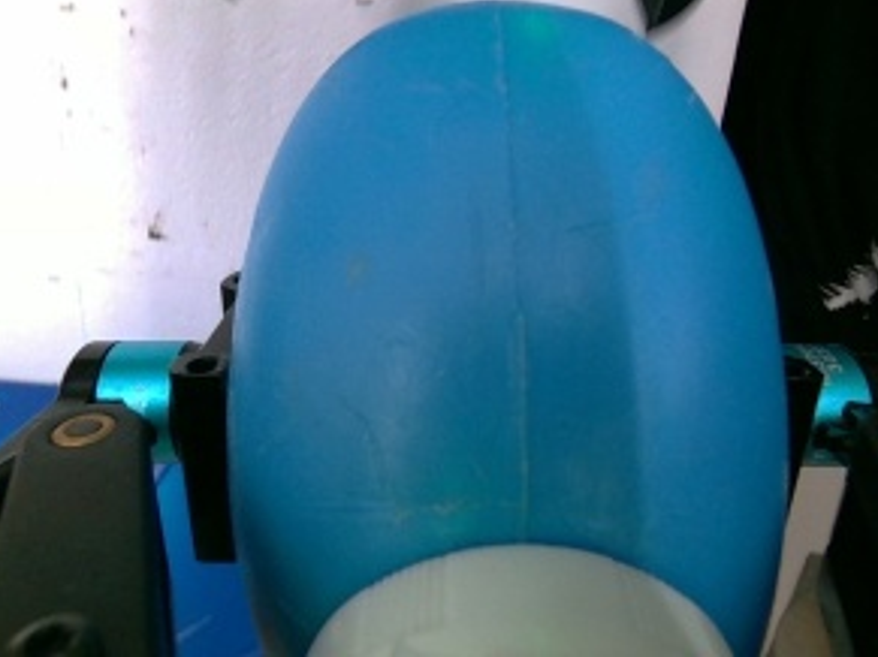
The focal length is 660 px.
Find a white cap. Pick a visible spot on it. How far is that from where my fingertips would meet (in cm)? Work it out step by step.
Where the fingertips would meet: at (463, 338), depth ~ 11.4 cm
White cap: at (523, 619), depth ~ 5.4 cm
Ahead = object depth - fingertip depth = 5.4 - 11.4 = -6.0 cm
Right of the fingertips ~ 0.0 cm
Down from the fingertips ~ 2.0 cm
Distance = sqrt(ahead**2 + right**2 + down**2) = sqrt((-6.0)**2 + 0.0**2 + 2.0**2) = 6.3 cm
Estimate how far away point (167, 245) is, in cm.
31.1
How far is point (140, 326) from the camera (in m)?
0.325
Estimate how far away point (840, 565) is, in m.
0.075
